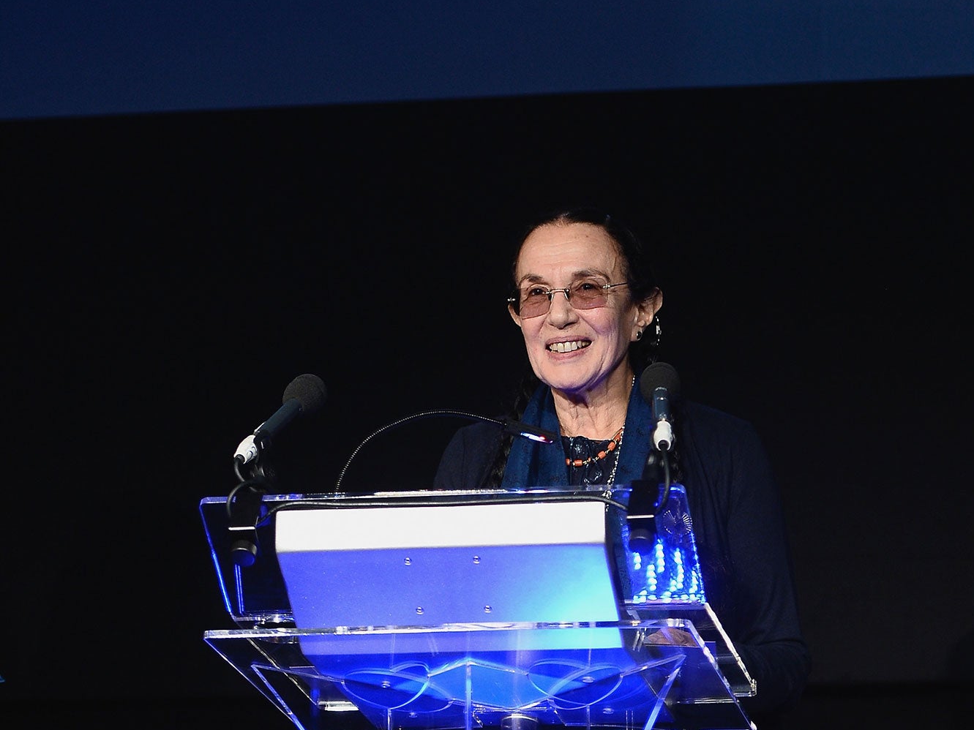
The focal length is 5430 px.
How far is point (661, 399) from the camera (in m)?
4.522
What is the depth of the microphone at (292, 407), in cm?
452.0
